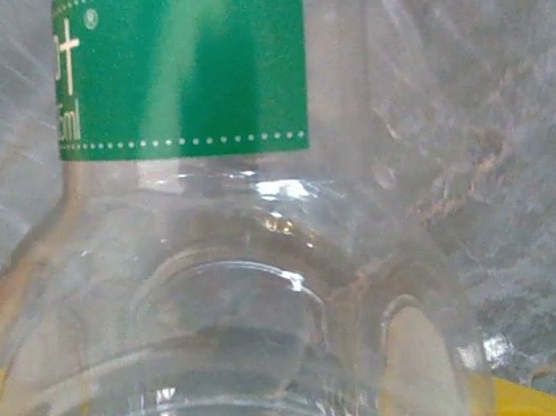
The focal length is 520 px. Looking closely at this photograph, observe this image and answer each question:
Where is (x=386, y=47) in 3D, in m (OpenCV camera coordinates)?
(0.026, -0.038, 0.124)

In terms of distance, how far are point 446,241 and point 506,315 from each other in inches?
0.88

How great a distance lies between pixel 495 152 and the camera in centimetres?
12.5

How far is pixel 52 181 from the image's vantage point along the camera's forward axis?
0.426ft

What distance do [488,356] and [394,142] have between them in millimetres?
55

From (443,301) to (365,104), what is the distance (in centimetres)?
5.0

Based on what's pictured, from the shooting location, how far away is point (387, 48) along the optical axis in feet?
0.408

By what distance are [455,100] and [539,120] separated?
0.019 meters

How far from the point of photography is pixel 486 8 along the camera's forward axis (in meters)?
0.123

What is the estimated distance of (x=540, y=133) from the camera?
0.409 ft

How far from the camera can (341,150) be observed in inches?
4.91

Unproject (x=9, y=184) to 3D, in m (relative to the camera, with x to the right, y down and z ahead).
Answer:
(-0.070, -0.006, 0.130)

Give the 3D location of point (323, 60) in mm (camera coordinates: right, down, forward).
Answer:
(11, -35, 122)

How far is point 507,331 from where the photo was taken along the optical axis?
12.8cm

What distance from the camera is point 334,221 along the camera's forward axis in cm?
12.3

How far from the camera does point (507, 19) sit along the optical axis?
4.84 inches

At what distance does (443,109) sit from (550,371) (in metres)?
0.066
